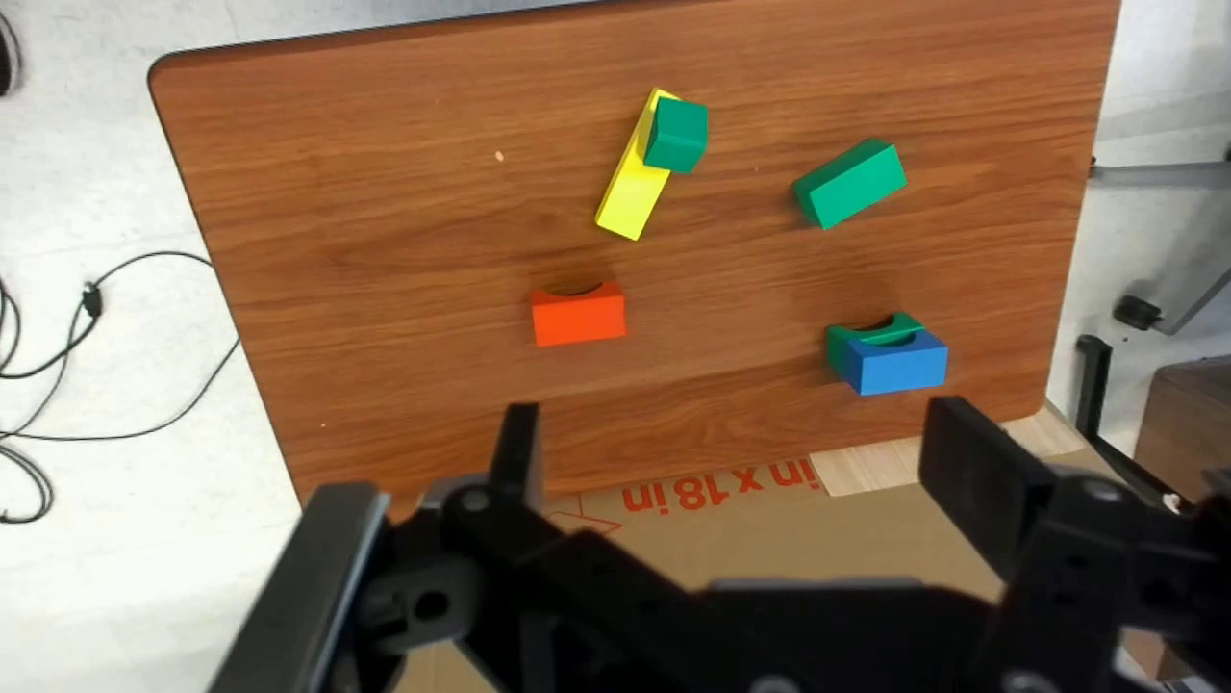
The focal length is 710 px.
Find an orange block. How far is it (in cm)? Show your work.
Location: (578, 319)
Endpoints: (532, 320), (624, 308)
Size in the image = sqrt((624 - 532)^2 + (320 - 308)^2) = 93 px
Physical size: about 6.1 cm
Depth = focal length * physical size / size in the image = 710 * 6.1 / 93 = 46.6 cm
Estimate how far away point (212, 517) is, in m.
1.380
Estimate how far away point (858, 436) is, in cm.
57.1
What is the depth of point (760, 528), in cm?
51.7
